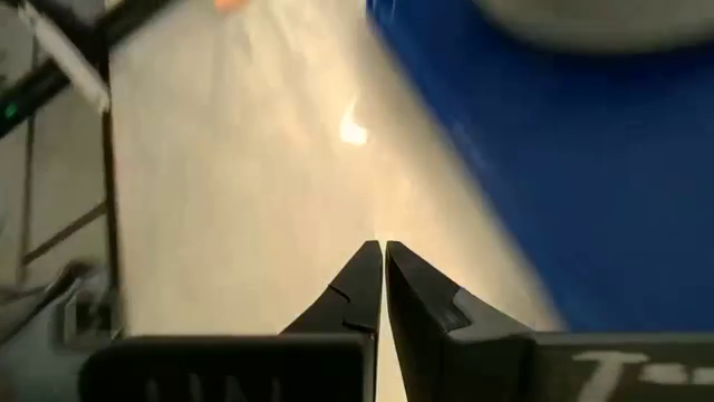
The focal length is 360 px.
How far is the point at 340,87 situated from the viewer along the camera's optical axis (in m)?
0.358

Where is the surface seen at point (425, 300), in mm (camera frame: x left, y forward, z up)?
(-13, 68, -19)

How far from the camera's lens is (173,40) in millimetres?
519

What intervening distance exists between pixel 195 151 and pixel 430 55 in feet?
0.917

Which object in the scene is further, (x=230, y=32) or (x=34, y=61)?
(x=34, y=61)

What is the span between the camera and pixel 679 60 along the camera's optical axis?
24.0cm

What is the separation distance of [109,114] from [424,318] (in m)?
0.611

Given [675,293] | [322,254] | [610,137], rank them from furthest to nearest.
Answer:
1. [322,254]
2. [610,137]
3. [675,293]

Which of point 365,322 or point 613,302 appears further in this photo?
point 613,302

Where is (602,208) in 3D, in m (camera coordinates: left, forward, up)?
(-0.159, 0.232, -0.005)

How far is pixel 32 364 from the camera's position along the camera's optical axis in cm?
32.9

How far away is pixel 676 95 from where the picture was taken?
0.769ft

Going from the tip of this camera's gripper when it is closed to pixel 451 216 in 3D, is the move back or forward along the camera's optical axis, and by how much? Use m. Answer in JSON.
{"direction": "forward", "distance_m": 0.163}

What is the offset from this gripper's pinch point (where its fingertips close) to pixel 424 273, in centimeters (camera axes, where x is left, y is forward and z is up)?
(-0.5, -2.8, 0.2)

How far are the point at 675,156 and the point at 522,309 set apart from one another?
134 mm

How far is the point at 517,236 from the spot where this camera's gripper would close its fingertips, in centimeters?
17.0

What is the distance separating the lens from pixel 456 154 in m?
0.286

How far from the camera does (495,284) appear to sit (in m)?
0.245

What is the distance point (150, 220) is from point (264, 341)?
0.442 metres

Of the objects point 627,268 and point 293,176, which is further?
point 293,176

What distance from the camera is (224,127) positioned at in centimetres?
41.2

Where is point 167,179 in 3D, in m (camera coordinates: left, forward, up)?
(0.221, 0.425, 0.025)

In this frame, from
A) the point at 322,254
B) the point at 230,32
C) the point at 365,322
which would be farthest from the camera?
the point at 230,32

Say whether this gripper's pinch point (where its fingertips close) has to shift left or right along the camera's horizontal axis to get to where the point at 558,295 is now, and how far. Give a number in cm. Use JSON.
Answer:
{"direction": "right", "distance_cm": 11.7}

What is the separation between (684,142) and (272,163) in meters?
0.320

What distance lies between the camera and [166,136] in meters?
0.452

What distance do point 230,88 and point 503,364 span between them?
0.450 meters
